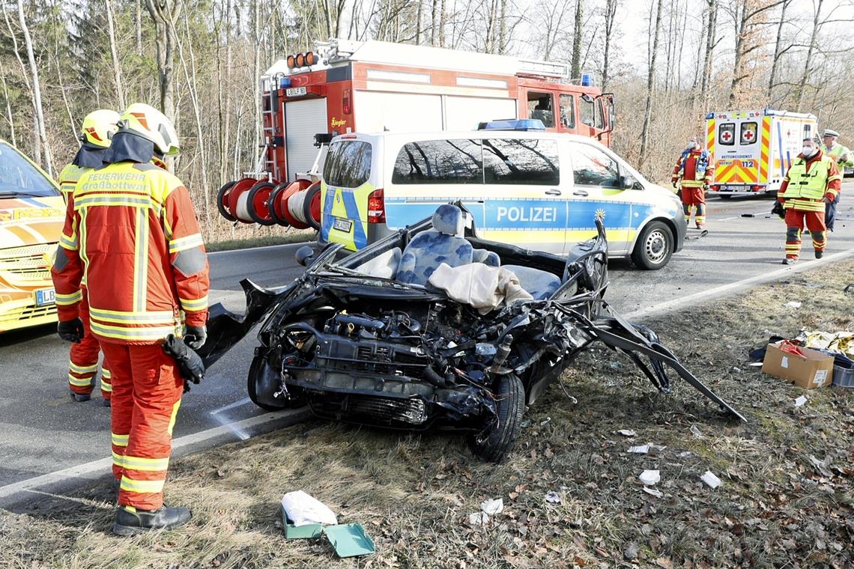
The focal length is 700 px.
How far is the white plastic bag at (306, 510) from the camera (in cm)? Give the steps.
Endpoints: (284, 514), (333, 512)
Actual size ≈ 22.8 cm
Apparent size = √((333 - 284)² + (514 - 512)²) = 49 px
Distance = focal length · actual size / apparent size = 700 · 22.8 / 49 = 325.7 cm
